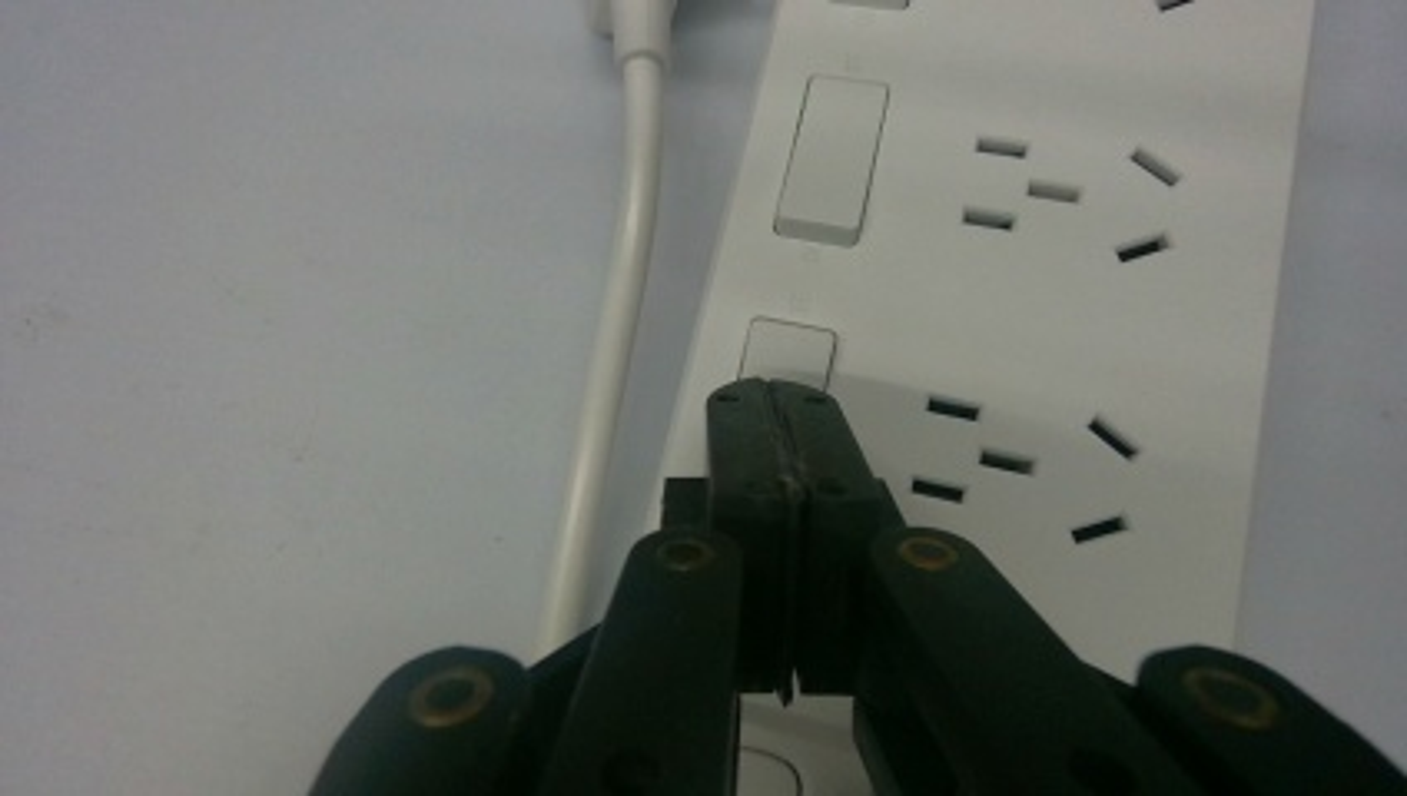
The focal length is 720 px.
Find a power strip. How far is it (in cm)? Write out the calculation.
Pixel: (1000, 257)
Endpoints: (714, 275), (1264, 344)
Apparent size = sqrt((1264 - 714)**2 + (344 - 275)**2) = 554 px
True size ~ 8.3 cm
Depth = focal length * true size / apparent size = 720 * 8.3 / 554 = 10.8 cm
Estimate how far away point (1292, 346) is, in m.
0.13
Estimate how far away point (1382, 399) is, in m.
0.12
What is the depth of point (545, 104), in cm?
15.9
